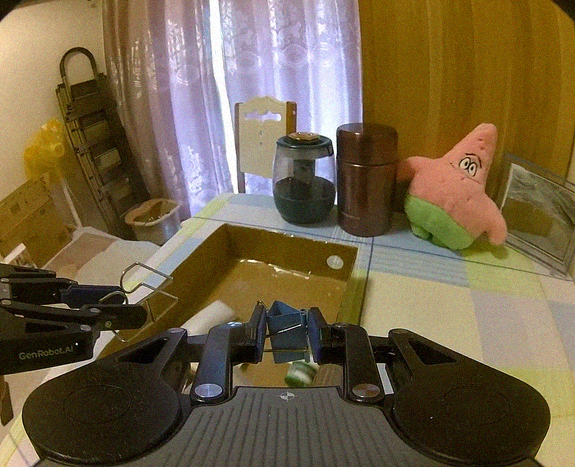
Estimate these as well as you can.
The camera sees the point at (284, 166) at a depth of 49cm.
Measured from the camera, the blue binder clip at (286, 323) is 12cm away.
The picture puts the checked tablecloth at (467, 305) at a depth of 32cm.
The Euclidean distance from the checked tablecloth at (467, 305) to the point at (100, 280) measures 107cm.
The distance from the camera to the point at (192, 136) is 152cm.
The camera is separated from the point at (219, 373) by 6cm.
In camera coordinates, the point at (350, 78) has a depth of 109cm.
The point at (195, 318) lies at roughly 31cm from the camera.
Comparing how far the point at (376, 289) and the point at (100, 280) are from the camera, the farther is the point at (100, 280).
